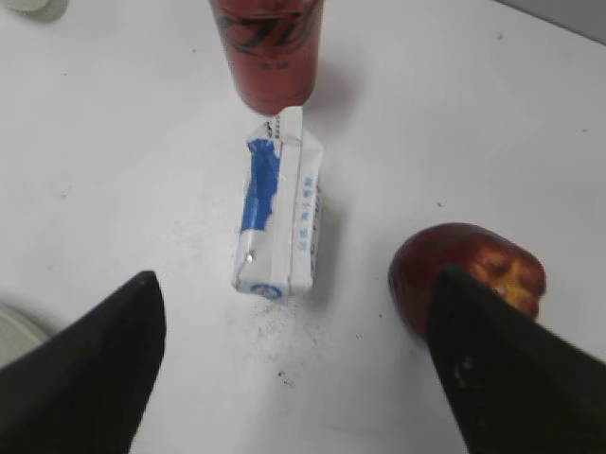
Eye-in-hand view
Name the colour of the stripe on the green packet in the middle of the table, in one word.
White

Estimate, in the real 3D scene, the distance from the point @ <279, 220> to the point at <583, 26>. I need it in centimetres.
23.4

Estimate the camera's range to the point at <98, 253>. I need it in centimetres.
27.7

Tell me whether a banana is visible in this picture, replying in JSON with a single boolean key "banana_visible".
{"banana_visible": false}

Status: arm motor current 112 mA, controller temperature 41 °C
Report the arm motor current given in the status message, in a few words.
112 mA

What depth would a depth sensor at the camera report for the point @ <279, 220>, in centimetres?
17.3

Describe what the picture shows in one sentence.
Two dark gripper fingers reach over a pale surface holding a small blue and white item, a red cylindrical object, a shiny dark red rounded object and parts of pale objects at the left edge.

